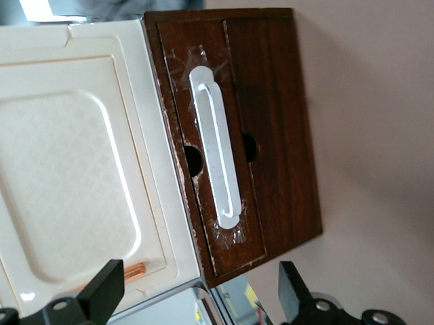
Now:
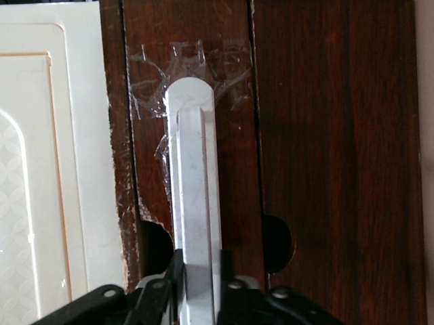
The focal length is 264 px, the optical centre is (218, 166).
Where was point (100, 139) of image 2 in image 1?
[151, 104]
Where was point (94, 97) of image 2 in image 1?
[144, 79]
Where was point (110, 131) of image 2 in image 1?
[163, 98]
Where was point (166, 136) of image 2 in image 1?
[192, 99]
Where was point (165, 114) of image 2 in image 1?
[190, 86]
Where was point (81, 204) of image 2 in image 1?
[146, 144]
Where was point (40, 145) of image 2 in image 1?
[115, 112]
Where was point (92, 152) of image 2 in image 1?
[148, 112]
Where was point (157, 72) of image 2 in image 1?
[182, 64]
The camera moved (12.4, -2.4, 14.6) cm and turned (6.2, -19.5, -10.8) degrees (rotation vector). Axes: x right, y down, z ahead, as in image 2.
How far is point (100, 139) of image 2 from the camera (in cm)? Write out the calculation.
Match in image 1: (151, 104)
Lens distortion: small
Corrected for the turn = (151, 104) rotated by (-6.2, 19.5, 10.8) degrees = (252, 132)
Parallax in x = 252 − 100 = 152 px
Pixels from centre = 252 − 218 = 34 px
Depth = (focal length × move right − pixels from centre × move ahead) ÷ parallax = (264 × 12.4 − 34 × 14.6) ÷ 152 = (3273.6 − 496.4) ÷ 152 = 2777.2 ÷ 152 = 18.3 cm
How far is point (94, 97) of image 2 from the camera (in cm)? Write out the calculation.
Match in image 1: (144, 79)
Lens distortion: small
Corrected for the turn = (144, 79) rotated by (-6.2, 19.5, 10.8) degrees = (250, 108)
Parallax in x = 250 − 94 = 156 px
Pixels from centre = 250 − 218 = 32 px
Depth = (focal length × move right − pixels from centre × move ahead) ÷ parallax = (264 × 12.4 − 32 × 14.6) ÷ 156 = (3273.6 − 467.2) ÷ 156 = 2806.4 ÷ 156 = 18.0 cm
